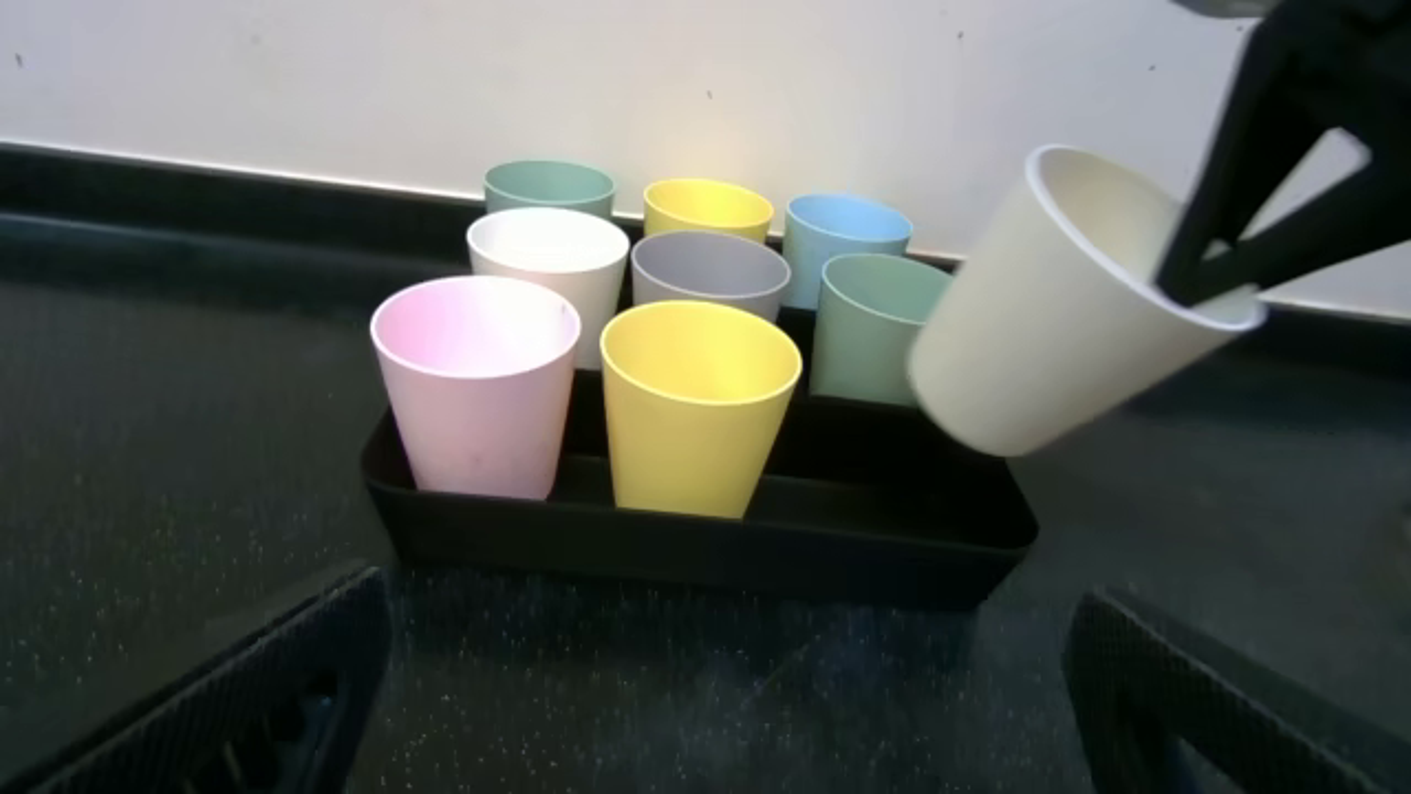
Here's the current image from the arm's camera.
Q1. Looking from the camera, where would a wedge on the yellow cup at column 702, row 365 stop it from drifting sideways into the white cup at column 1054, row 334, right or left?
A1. Right

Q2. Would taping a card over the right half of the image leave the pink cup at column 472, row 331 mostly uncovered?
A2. Yes

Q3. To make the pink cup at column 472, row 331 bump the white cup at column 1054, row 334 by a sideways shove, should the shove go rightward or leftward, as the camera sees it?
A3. Rightward

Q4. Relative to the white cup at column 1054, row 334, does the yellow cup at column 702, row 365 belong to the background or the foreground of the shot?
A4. The background

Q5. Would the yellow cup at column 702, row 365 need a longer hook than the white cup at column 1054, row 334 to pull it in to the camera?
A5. Yes

